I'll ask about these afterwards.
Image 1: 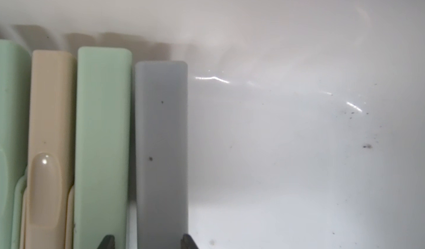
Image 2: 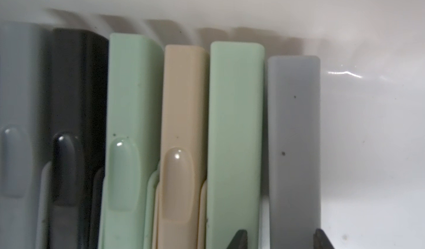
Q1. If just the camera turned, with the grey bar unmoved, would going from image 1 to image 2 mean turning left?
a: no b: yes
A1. b

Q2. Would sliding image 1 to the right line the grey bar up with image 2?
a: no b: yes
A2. b

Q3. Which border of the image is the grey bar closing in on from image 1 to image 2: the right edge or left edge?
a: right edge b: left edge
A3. a

